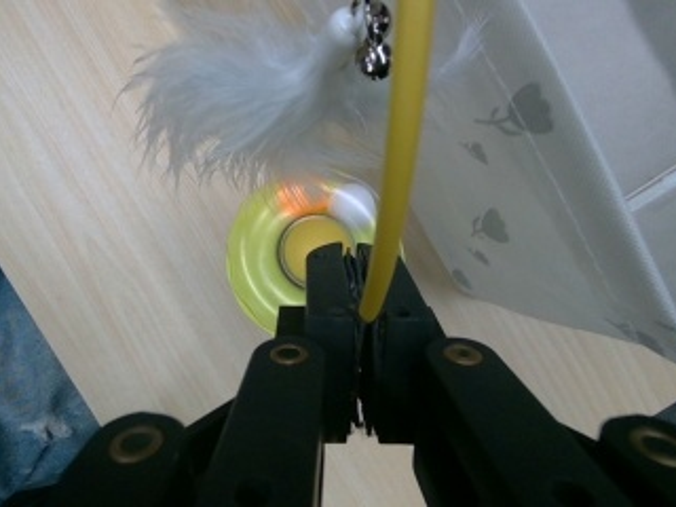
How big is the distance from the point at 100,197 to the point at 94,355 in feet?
0.379

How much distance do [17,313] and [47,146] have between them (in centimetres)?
13.2

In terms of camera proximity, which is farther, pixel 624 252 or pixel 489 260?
pixel 489 260

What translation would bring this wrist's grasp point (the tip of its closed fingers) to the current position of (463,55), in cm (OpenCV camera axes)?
(4.7, -8.4, 6.9)

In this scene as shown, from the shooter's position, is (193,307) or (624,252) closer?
(624,252)

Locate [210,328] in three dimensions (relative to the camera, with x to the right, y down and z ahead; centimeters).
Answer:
(-9.4, 5.5, 33.2)

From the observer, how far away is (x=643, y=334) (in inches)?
6.98

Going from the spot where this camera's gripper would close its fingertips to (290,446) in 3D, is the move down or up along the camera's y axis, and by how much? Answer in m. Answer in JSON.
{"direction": "down", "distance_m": 0.017}

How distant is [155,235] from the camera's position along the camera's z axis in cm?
32.5

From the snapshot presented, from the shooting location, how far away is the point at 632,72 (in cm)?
36.0

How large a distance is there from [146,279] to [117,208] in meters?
0.056

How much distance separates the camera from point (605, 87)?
359 millimetres

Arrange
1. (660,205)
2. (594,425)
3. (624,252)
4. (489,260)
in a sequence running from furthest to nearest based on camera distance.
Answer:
(594,425) → (660,205) → (489,260) → (624,252)

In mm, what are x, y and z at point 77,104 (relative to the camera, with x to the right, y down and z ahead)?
(-187, -107, 316)

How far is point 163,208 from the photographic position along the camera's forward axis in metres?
0.326

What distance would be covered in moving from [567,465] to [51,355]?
372 millimetres

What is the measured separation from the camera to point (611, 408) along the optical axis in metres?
0.374

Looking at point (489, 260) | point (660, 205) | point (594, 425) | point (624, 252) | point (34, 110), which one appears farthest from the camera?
point (594, 425)

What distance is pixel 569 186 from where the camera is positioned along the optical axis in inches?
6.62

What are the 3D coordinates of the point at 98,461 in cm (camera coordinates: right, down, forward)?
(-2.8, 2.5, 5.2)

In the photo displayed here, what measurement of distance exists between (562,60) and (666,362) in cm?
25.0

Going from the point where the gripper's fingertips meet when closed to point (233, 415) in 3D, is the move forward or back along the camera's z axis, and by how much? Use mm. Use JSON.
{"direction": "back", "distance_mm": 53}

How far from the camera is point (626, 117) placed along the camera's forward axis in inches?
14.22

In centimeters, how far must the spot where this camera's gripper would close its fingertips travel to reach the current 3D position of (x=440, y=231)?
21.4

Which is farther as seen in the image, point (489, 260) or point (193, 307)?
point (193, 307)

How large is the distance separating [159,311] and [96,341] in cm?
5.1

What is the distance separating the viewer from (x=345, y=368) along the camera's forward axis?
0.275ft
